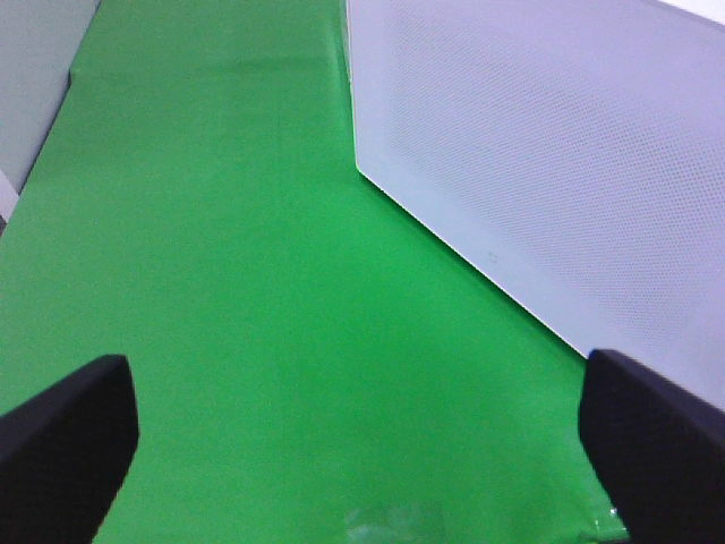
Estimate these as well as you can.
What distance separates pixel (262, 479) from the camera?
About 36.1 centimeters.
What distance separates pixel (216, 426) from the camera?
About 38.6 centimeters.
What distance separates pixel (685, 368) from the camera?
About 32.5 centimeters.
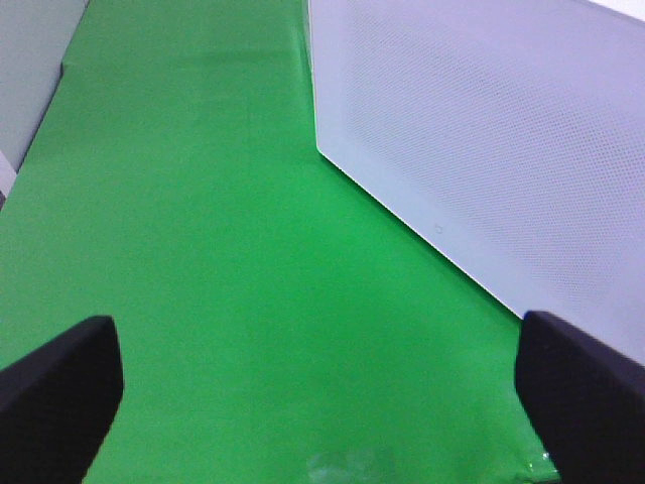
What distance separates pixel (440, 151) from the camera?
About 37.9 centimeters.
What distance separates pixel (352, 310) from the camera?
About 41.9 centimeters.
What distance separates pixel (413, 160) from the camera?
About 41.2 centimeters.
